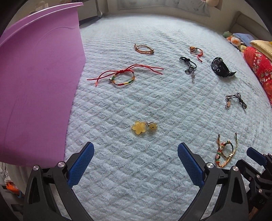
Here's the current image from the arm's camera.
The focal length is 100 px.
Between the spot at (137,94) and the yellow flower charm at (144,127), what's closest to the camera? yellow flower charm at (144,127)
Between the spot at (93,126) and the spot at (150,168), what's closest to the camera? spot at (150,168)
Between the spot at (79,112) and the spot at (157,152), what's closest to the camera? spot at (157,152)
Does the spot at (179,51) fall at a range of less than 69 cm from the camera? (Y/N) Y.
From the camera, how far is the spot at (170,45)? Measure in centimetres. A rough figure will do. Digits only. 30
